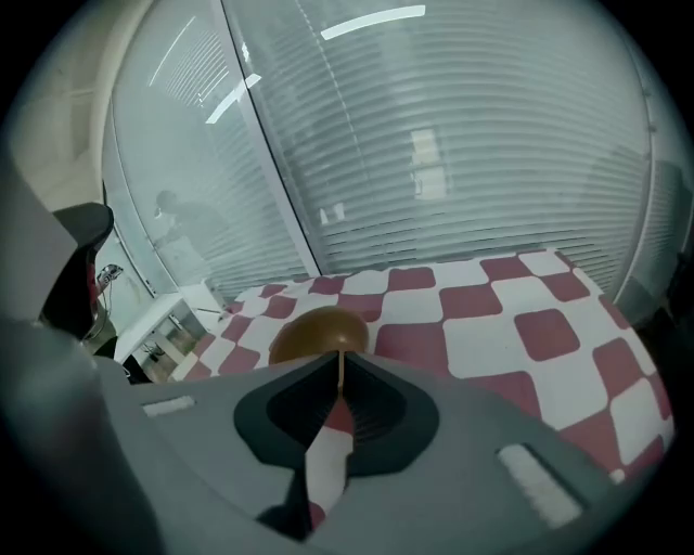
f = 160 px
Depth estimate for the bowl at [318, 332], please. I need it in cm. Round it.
Close to 20 centimeters.
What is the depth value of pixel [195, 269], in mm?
Roughly 590 millimeters from the viewpoint.
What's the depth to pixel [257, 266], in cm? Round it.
About 47 centimeters from the camera.
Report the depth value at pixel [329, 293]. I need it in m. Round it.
Depth: 0.31 meters.
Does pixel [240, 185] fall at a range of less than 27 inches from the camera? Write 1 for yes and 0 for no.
1
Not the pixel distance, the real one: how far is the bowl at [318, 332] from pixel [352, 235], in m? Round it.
roughly 0.22 meters
